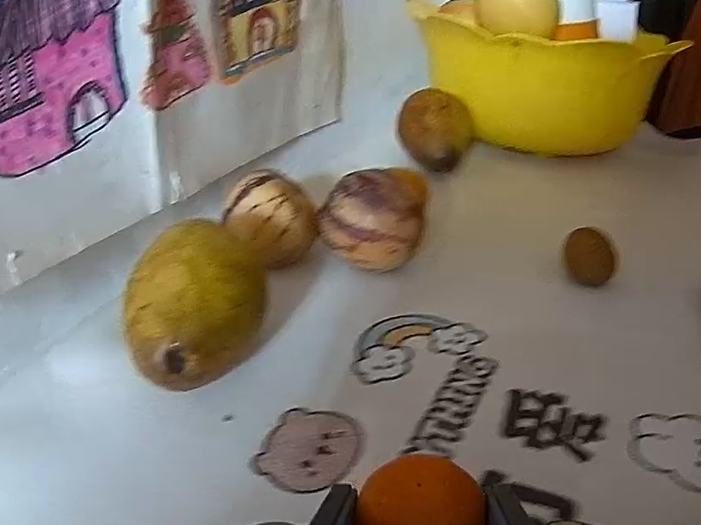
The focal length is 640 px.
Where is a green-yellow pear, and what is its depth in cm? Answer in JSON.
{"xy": [196, 303], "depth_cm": 19.7}
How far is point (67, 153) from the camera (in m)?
0.213
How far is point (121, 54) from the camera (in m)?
0.220
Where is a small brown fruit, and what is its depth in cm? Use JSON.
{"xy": [589, 256], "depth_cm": 29.5}
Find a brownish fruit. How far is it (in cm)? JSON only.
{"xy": [435, 128], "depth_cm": 38.8}
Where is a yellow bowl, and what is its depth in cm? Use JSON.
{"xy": [542, 98], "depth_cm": 39.4}
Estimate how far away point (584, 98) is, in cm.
39.3
